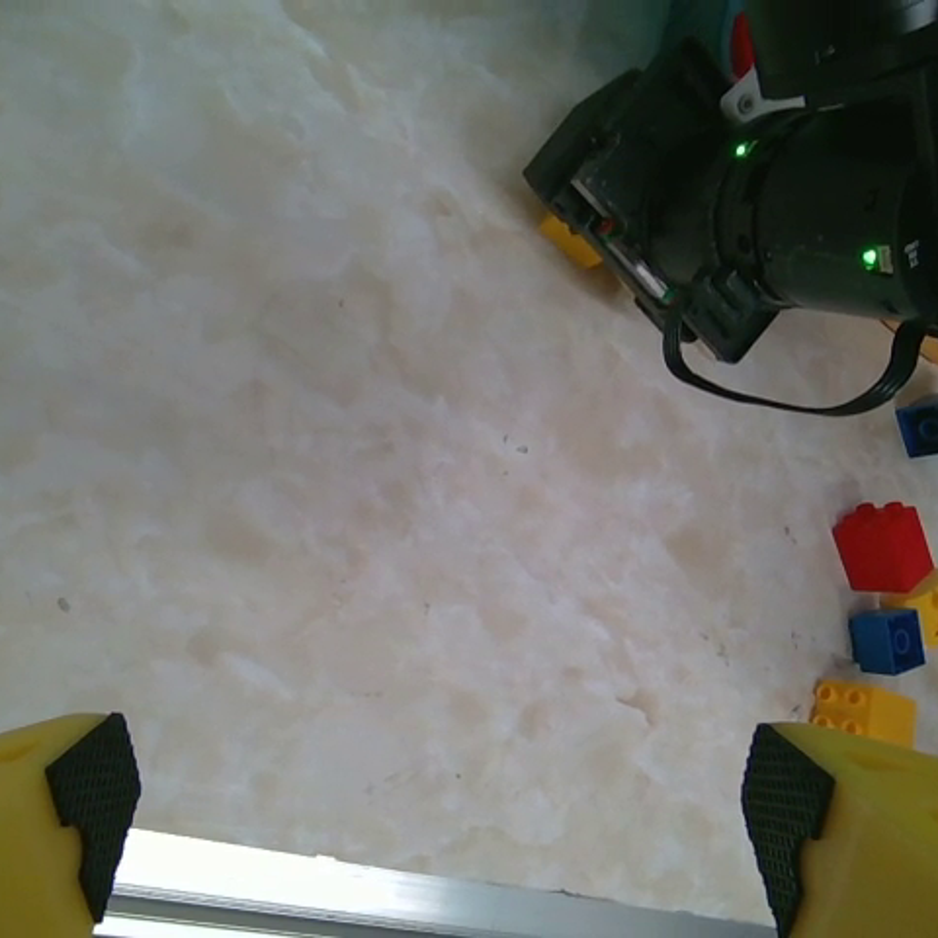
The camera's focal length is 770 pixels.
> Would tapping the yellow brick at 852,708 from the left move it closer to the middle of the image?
no
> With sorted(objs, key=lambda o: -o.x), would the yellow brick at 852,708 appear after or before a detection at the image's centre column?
before
